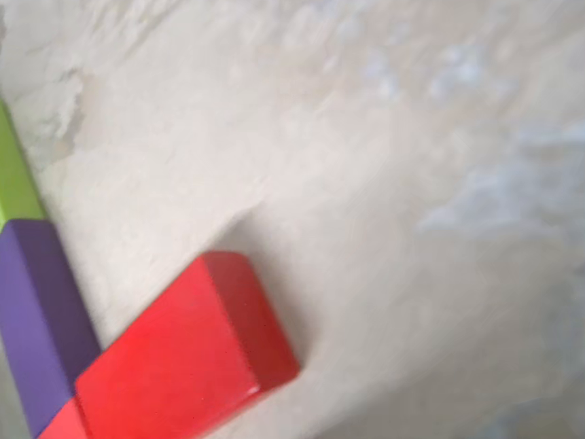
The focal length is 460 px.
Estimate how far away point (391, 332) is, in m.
0.085
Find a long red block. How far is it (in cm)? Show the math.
Location: (200, 356)
Opposite edges: (140, 315), (213, 427)
Size in pixels = sqrt((213 - 140)^2 + (427 - 315)^2) = 134 px
Real size: about 3.0 cm
Distance = focal length * real size / size in pixels = 460 * 3.0 / 134 = 10.3 cm
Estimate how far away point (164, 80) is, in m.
0.122
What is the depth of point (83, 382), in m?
0.124
